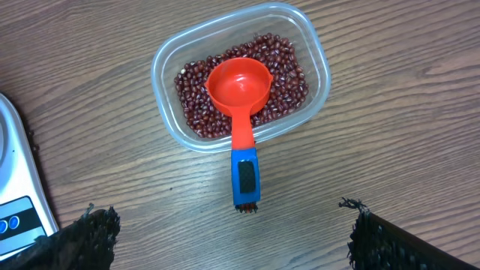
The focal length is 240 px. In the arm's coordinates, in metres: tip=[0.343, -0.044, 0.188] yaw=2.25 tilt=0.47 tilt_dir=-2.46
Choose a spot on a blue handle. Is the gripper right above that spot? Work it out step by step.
Blue handle: at (245, 172)
Where the gripper would land: (238, 181)
Gap right in the image ≈ 0.006 m
Gap up in the image ≈ 0.008 m
Image right, in the arm's axes = (cos(yaw), sin(yaw)) = (cos(2.25), sin(2.25)) = (-0.628, 0.778)
Image up, in the arm's axes = (-sin(yaw), cos(yaw)) = (-0.778, -0.628)
Move = gap right × image right + gap up × image up = 0.006 × (-0.628, 0.778) + 0.008 × (-0.778, -0.628) = (-0.010, 0.000) m
Target = tip + move = (0.343, -0.044) + (-0.010, 0.000) = (0.333, -0.044) m
Length of the move = √((-0.010)² + 0.000²) = 0.010 m
Lined up (within 0.02 m)? 0.010 < 0.02, so yes
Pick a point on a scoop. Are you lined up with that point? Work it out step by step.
Scoop: at (238, 82)
Where the gripper would land: (238, 181)
Gap right in the image ≈ 0.000 m
Gap up in the image ≈ 0.098 m
Image right, in the arm's axes = (cos(yaw), sin(yaw)) = (cos(2.25), sin(2.25)) = (-0.628, 0.778)
Image up, in the arm's axes = (-sin(yaw), cos(yaw)) = (-0.778, -0.628)
Move = gap right × image right + gap up × image up = 0.000 × (-0.628, 0.778) + 0.098 × (-0.778, -0.628) = (-0.076, -0.062) m
Target = tip + move = (0.343, -0.044) + (-0.076, -0.062) = (0.267, -0.106) m
Length of the move = √((-0.076)² + (-0.062)²) = 0.098 m
Lined up (within 0.02 m)? 0.098 ≥ 0.02, so no
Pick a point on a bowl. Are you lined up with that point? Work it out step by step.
Bowl: at (277, 18)
Where the gripper would land: (238, 181)
Gap right in the image ≈ 0.038 m
Gap up in the image ≈ 0.152 m
Image right, in the arm's axes = (cos(yaw), sin(yaw)) = (cos(2.25), sin(2.25)) = (-0.628, 0.778)
Image up, in the arm's axes = (-sin(yaw), cos(yaw)) = (-0.778, -0.628)
Move = gap right × image right + gap up × image up = 0.038 × (-0.628, 0.778) + 0.152 × (-0.778, -0.628) = (-0.142, -0.066) m
Target = tip + move = (0.343, -0.044) + (-0.142, -0.066) = (0.201, -0.110) m
Length of the move = √((-0.142)² + (-0.066)²) = 0.157 m
Lined up (within 0.02 m)? 0.157 ≥ 0.02, so no
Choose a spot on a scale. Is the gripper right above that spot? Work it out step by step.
Scale: at (27, 220)
Where the gripper would land: (238, 181)
Gap right in the image ≈ -0.240 m
Gap up in the image ≈ -0.059 m
Image right, in the arm's axes = (cos(yaw), sin(yaw)) = (cos(2.25), sin(2.25)) = (-0.628, 0.778)
Image up, in the arm's axes = (-sin(yaw), cos(yaw)) = (-0.778, -0.628)
Move = gap right × image right + gap up × image up = -0.240 × (-0.628, 0.778) + (-0.059) × (-0.778, -0.628) = (0.197, -0.150) m
Target = tip + move = (0.343, -0.044) + (0.197, -0.150) = (0.540, -0.194) m
Length of the move = √(0.197² + (-0.150)²) = 0.248 m
Lined up (within 0.02 m)? 0.248 ≥ 0.02, so no
